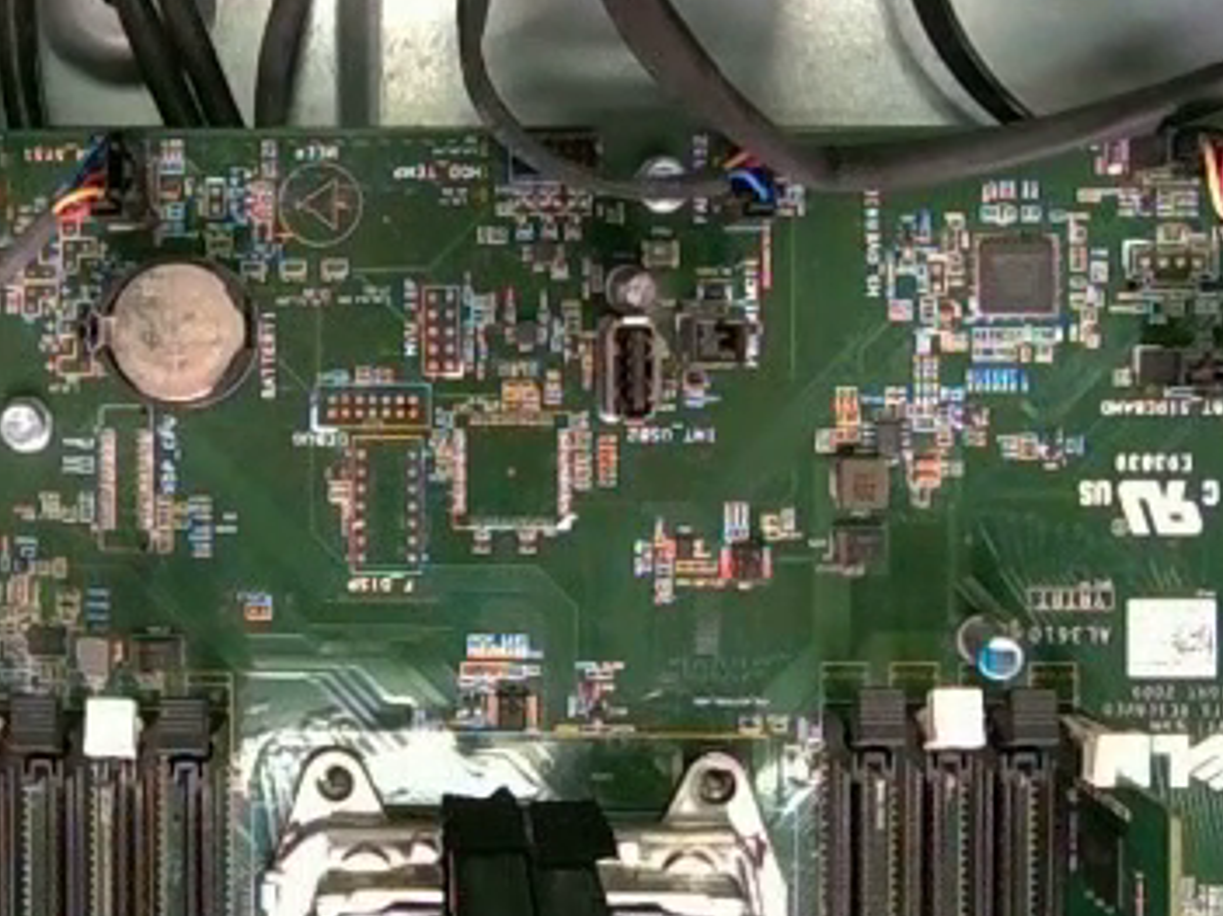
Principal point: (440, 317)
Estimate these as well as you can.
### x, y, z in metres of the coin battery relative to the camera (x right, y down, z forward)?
[-0.039, 0.002, 0.199]

